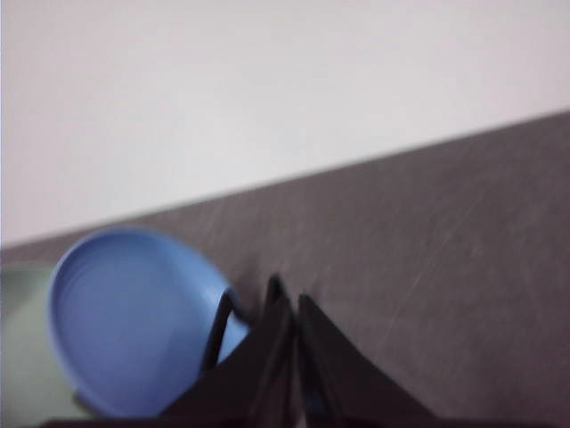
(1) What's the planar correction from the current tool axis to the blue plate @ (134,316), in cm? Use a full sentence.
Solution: In the gripper frame, pointing the fingers straight at the blue plate @ (134,316) calls for a shift of 14.3 cm to the left and 14.7 cm down.
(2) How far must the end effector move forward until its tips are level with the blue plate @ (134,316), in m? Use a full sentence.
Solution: The fingertips would draw level with the blue plate @ (134,316) after a forward move of 0.202 m.
